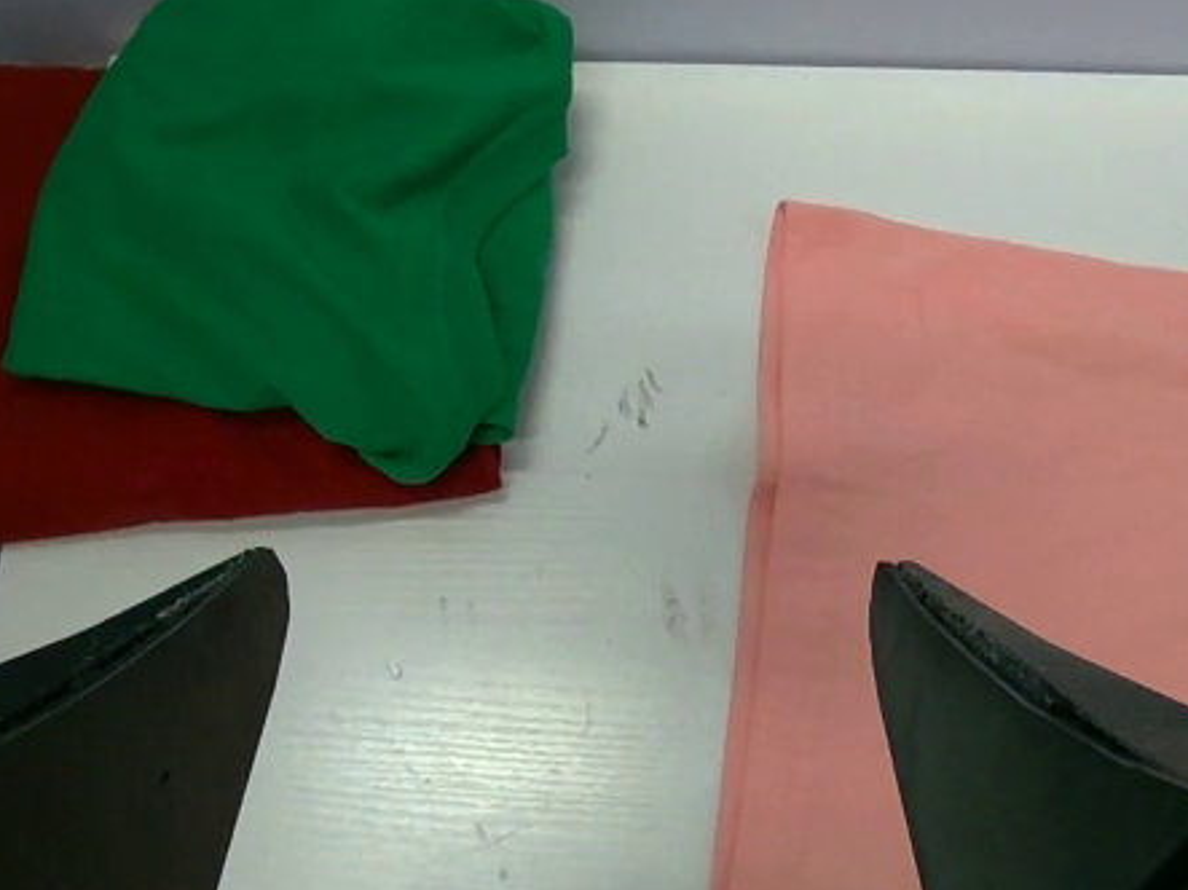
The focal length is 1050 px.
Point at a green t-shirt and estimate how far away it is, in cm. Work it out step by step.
Pixel: (293, 210)
Edges: (67, 138), (547, 253)
Apparent size = sqrt((547 - 67)**2 + (253 - 138)**2) = 494 px
True size ~ 18.9 cm
Depth = focal length * true size / apparent size = 1050 * 18.9 / 494 = 40.2 cm
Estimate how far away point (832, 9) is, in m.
0.46
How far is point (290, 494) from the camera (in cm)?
38.9
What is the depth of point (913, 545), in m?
0.41
